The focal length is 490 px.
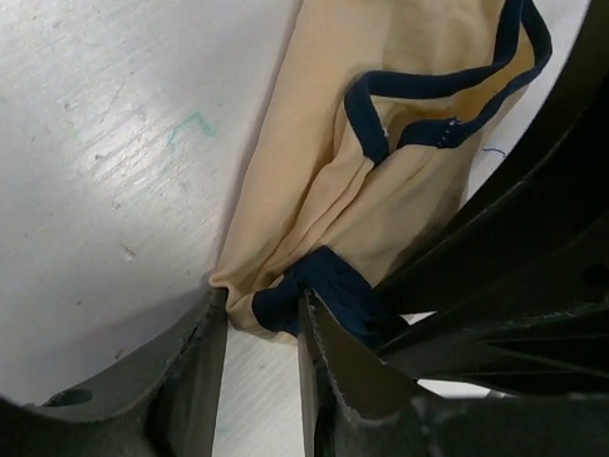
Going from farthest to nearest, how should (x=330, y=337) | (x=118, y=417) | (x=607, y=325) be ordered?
(x=607, y=325) > (x=330, y=337) > (x=118, y=417)

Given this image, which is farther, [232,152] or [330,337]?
[232,152]

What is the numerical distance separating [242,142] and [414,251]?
7.2 cm

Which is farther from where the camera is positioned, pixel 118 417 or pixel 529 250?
pixel 529 250

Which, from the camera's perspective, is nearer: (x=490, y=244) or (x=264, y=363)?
(x=490, y=244)

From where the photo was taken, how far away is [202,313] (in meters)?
0.119

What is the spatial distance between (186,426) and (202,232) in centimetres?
6.4

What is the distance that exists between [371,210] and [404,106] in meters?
0.036

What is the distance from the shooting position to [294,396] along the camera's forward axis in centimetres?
18.3

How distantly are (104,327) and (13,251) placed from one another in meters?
0.032

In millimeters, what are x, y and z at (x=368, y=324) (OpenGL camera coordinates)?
(21, -31, -160)

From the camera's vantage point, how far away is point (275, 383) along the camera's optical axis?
17.5cm

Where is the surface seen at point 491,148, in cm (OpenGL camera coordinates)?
(8.5, 3.6, -22.4)

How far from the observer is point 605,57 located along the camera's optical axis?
0.113 meters

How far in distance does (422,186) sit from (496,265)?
1.51 inches

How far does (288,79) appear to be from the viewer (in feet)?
0.458

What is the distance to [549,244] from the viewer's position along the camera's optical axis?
0.124 metres

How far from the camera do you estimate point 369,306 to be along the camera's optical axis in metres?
0.160

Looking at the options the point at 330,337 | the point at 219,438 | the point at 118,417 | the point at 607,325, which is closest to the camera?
the point at 118,417

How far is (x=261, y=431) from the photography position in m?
0.177

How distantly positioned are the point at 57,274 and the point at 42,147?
3.2cm

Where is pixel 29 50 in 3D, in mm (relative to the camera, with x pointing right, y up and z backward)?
(-61, 39, -104)

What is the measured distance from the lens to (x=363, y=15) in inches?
5.70
